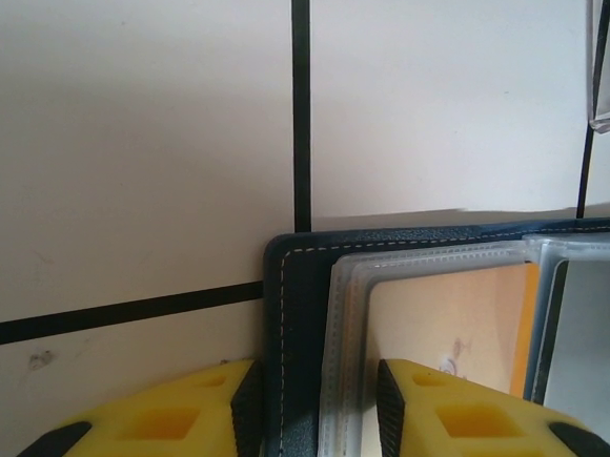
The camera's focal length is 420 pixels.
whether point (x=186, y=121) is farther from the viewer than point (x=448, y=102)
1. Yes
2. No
2.
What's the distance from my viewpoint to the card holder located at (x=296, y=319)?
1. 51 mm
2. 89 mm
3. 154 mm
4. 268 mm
2.
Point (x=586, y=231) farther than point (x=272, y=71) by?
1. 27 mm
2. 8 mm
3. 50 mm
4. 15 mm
3.
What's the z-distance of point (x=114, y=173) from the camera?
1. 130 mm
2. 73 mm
2.
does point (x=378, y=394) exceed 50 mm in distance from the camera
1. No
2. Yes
2.
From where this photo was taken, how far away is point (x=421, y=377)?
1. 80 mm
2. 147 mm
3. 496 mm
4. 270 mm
1.
